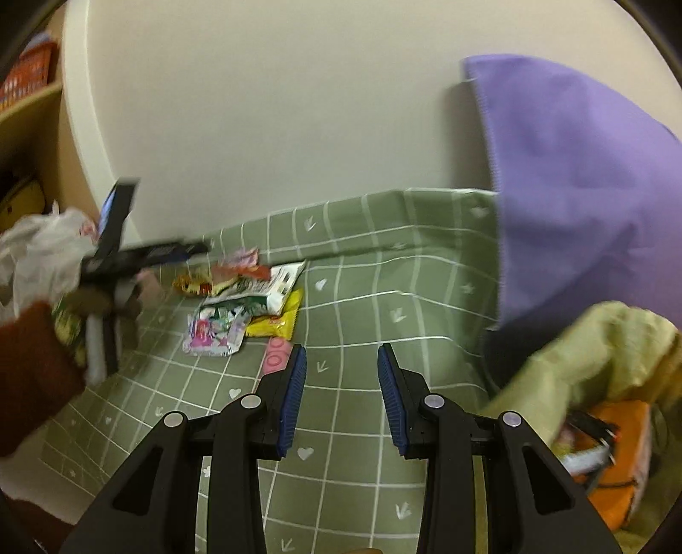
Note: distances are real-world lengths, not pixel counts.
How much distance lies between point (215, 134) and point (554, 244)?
40.6cm

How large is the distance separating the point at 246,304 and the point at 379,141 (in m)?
0.24

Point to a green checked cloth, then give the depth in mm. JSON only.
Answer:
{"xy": [362, 307], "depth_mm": 278}

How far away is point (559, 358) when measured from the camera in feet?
0.36

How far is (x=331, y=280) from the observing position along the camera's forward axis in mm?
312

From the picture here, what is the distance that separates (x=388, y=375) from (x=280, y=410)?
0.04m

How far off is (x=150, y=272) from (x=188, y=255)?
191mm

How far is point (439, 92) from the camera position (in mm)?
211

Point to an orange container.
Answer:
[618,490]

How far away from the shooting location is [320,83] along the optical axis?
0.23 meters

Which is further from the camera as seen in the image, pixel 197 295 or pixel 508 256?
pixel 197 295

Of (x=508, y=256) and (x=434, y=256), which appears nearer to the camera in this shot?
(x=508, y=256)

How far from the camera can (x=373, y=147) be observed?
0.27m

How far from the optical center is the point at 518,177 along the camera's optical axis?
183 mm

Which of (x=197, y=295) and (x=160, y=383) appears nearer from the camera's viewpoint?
(x=160, y=383)

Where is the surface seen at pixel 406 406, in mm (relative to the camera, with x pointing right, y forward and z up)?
(21, 77, -39)

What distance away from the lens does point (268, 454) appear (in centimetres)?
6.3

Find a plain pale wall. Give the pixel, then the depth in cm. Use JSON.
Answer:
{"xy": [276, 128], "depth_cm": 27.0}

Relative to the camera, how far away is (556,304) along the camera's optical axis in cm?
18.4

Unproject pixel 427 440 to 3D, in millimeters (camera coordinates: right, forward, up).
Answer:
(25, 63, -44)
